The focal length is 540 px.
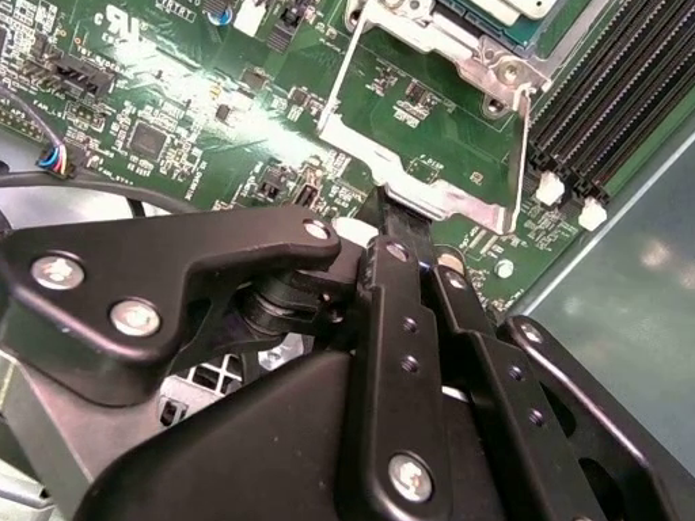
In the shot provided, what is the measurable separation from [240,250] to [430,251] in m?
0.064

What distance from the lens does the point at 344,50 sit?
0.177 meters

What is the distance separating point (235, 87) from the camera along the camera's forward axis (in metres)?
0.183

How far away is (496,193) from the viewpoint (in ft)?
0.672

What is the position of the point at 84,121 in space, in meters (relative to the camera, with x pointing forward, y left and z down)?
(0.189, 0.093, -0.049)

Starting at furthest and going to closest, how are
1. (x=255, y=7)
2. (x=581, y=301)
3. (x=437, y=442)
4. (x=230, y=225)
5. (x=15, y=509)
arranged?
(x=581, y=301) → (x=15, y=509) → (x=255, y=7) → (x=230, y=225) → (x=437, y=442)

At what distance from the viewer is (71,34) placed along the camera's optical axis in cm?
17.3

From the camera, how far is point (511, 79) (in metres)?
0.176

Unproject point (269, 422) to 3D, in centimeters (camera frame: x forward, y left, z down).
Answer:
(7.1, 1.0, 2.1)

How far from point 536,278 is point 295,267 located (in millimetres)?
148

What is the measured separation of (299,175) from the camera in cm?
19.9

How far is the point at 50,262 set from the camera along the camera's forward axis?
7.2cm

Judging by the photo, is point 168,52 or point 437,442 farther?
point 168,52

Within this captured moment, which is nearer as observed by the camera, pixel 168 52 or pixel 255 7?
pixel 255 7

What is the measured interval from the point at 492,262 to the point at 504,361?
0.129m

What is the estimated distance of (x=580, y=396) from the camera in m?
0.106

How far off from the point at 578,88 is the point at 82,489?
18.3cm

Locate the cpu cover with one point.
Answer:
(341,82)
